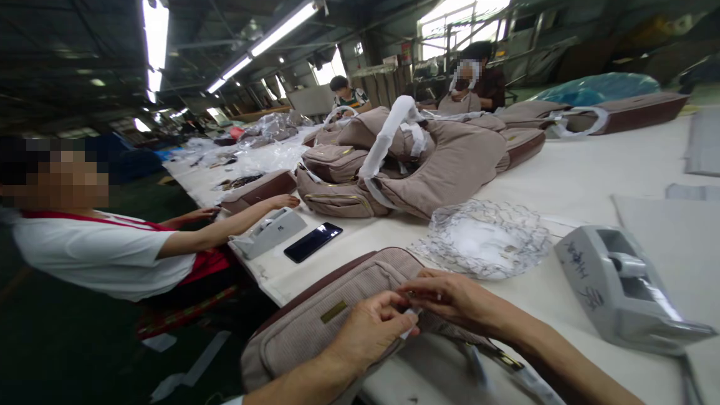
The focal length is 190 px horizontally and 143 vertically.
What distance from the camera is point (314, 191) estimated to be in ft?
2.102

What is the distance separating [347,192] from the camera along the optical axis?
590mm

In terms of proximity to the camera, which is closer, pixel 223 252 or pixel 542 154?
pixel 542 154

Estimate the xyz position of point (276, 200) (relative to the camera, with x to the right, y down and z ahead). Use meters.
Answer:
(-0.288, -0.012, 0.678)

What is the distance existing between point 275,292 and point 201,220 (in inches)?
26.60

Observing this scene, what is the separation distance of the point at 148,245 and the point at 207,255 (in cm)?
32.2

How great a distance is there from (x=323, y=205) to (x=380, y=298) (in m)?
0.422

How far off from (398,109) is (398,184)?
0.220 meters

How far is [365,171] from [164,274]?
825mm

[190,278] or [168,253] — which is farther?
[190,278]

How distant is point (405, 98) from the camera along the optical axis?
1.206 feet

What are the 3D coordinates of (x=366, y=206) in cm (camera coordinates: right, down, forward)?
(2.2, 1.5, 57.1)

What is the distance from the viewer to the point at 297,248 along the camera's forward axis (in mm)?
583

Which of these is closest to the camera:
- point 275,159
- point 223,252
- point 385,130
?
point 385,130

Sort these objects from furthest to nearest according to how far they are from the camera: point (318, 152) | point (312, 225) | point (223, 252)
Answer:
1. point (223, 252)
2. point (318, 152)
3. point (312, 225)

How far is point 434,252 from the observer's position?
0.453 metres

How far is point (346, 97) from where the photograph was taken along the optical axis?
2.029 meters

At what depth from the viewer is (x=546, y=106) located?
942mm

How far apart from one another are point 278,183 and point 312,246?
0.432 m

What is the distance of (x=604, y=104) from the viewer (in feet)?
2.601

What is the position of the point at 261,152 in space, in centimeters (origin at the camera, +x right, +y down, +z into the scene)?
(-60.4, -41.1, 120.5)

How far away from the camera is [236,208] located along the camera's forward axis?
0.768 meters
